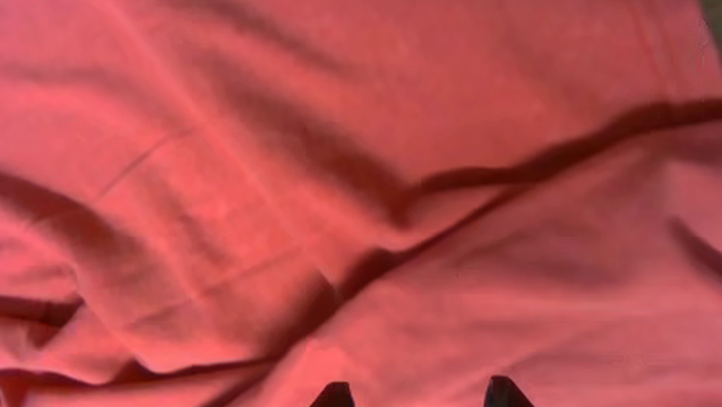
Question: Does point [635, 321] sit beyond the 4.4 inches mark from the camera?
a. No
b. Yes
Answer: b

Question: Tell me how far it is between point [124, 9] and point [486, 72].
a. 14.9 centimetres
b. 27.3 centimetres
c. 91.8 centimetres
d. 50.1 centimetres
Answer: a

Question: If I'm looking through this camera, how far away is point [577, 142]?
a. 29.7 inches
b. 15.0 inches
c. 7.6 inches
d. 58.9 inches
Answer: c

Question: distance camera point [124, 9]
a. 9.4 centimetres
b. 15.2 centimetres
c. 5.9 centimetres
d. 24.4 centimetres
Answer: d

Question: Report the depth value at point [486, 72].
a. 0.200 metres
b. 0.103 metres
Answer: a

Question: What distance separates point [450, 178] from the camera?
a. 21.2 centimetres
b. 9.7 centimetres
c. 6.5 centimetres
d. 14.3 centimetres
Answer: a

